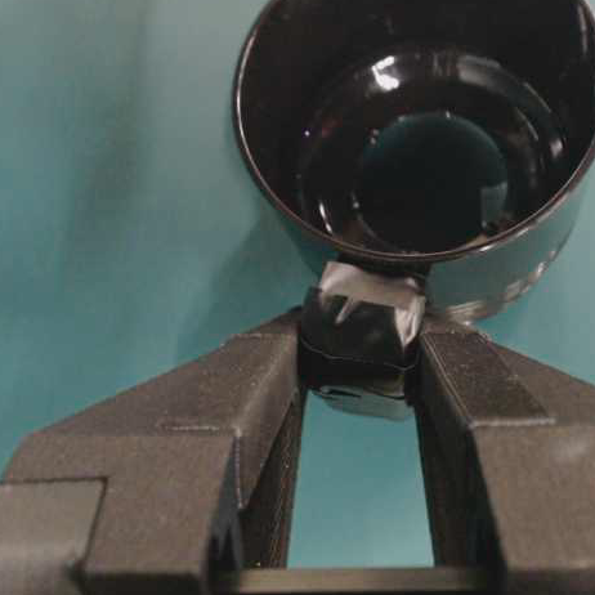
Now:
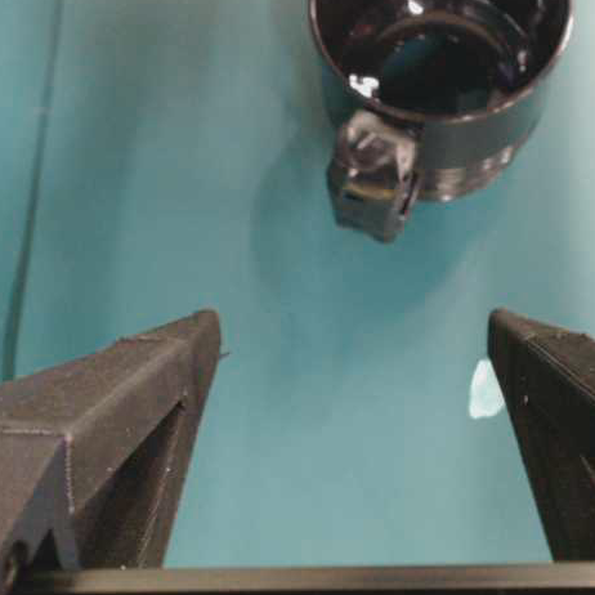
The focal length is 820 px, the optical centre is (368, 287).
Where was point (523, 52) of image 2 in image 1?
[555, 140]
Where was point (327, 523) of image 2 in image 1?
out of view
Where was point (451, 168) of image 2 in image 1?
[469, 301]
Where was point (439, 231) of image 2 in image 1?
hidden
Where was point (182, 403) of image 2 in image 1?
on the gripper
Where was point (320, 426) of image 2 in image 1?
out of view
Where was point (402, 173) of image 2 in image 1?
[396, 341]
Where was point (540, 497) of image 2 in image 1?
on the gripper
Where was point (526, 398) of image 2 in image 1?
on the gripper
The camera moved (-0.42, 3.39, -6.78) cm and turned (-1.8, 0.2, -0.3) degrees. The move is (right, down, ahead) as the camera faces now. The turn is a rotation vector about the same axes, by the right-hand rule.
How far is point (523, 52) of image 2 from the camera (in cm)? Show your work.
Same point in image 1: (555, 140)
Lens distortion: small
Corrected for the turn = (555, 140) rotated by (1.8, -0.2, 0.3) degrees = (554, 114)
Shift in y = 114 - 52 = 62 px
Pixels from centre = 114 - 287 = -173 px
Depth = (focal length × move down - pixels from centre × move ahead) / shift = (820 × 3.39 - (-173) × (-6.78)) / 62 = (2779.8 - 1172.94) / 62 = 1606.86 / 62 = 25.9 cm
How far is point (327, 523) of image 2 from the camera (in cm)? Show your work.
Same point in image 1: out of view, so can't triangulate
Depth ≈ 24.7 cm
